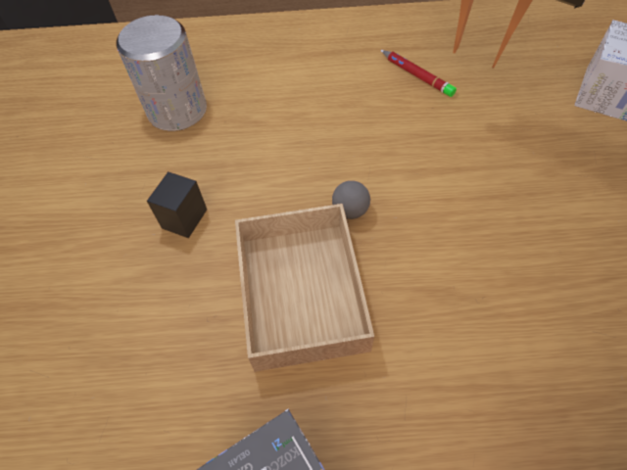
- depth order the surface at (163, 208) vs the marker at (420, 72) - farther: The marker at (420, 72)
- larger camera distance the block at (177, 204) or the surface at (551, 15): The surface at (551, 15)
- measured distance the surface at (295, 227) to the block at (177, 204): 4.6in
